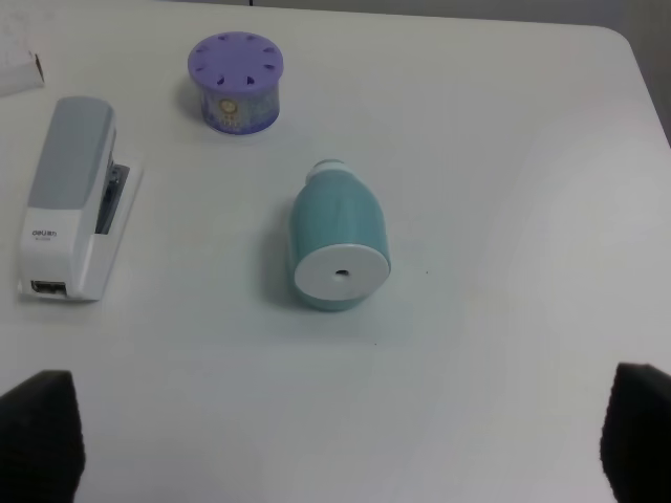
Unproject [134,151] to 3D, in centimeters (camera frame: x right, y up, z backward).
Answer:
(-16.8, 8.8, -53.9)

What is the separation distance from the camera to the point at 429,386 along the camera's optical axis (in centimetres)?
41.0

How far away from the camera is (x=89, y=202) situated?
0.424m

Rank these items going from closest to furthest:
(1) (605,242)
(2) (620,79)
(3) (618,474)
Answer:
1. (3) (618,474)
2. (1) (605,242)
3. (2) (620,79)

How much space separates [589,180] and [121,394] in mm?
399

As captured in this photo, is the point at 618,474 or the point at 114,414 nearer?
the point at 618,474

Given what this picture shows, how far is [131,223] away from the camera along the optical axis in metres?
0.490

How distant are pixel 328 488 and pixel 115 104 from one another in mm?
392

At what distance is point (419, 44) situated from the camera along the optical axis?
0.650 meters

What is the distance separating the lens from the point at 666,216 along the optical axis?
1.657ft

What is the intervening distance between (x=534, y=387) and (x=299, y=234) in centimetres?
18.1

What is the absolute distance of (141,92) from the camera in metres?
0.586

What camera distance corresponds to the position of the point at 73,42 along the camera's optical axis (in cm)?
62.8

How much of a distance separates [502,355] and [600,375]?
0.206ft

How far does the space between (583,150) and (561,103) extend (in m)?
0.065

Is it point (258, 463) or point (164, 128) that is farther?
point (164, 128)

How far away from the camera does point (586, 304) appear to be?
1.483 ft

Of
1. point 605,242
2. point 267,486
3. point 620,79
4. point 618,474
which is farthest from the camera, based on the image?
point 620,79

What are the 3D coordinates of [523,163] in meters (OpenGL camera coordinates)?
(0.162, 0.078, -0.541)

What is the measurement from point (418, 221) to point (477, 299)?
82 mm

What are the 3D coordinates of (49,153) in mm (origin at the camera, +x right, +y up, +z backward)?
(-191, 69, -429)

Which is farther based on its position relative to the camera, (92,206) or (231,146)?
(231,146)

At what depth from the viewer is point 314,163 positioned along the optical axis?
538mm
